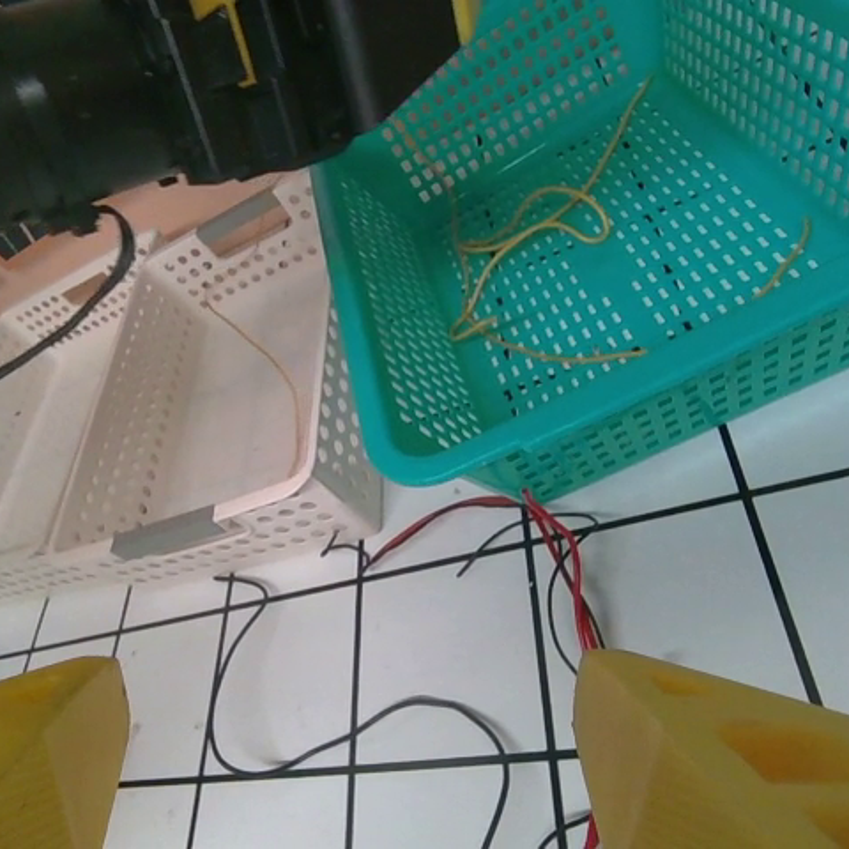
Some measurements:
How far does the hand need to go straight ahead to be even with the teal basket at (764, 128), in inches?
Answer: 13.7 inches
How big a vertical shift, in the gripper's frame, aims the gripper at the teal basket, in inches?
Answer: up by 2.1 inches
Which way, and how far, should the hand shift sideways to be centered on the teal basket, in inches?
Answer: right by 9.2 inches
